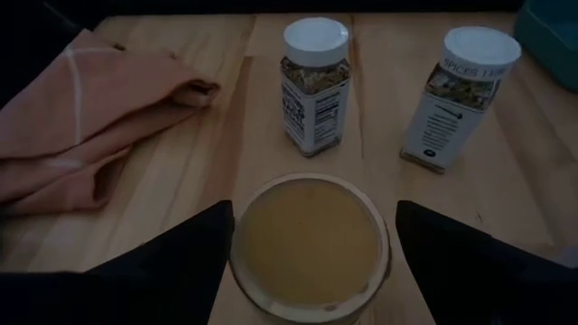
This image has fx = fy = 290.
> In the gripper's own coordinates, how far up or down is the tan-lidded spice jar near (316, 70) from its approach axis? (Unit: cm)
4.8 up
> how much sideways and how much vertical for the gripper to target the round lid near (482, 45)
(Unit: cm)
11.0 to the right and 6.4 up
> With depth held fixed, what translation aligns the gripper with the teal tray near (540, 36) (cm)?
26.7 to the right and 8.0 up
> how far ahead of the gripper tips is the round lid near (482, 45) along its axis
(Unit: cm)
10.0
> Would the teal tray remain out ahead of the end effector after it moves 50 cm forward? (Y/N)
N.
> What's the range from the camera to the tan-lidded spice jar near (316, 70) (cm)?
20.4
